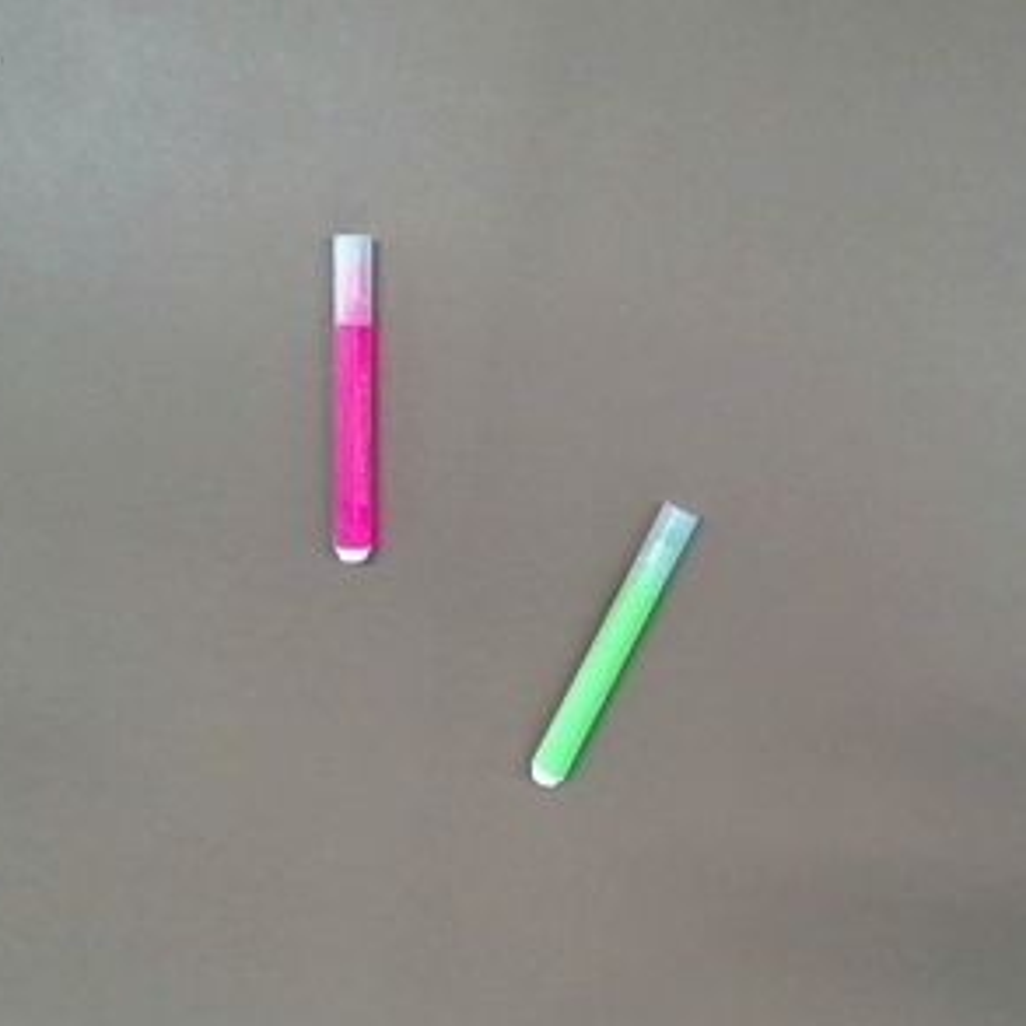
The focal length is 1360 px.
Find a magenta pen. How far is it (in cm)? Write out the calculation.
Location: (348, 253)
Edges: (355, 236), (355, 562)
Span in pixels = 562 - 236 = 326 px
True span ≈ 13.2 cm
Depth = focal length × true span / span in pixels = 1360 × 13.2 / 326 = 55.1 cm
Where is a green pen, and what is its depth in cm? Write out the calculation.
Location: (660, 551)
Edges: (543, 781), (682, 510)
Span in pixels = √((682 - 543)² + (781 - 510)²) = 305 px
True span ≈ 13.1 cm
Depth = focal length × true span / span in pixels = 1360 × 13.1 / 305 = 58.4 cm
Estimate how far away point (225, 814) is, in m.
0.603
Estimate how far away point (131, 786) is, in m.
0.602
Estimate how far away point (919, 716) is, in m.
0.582
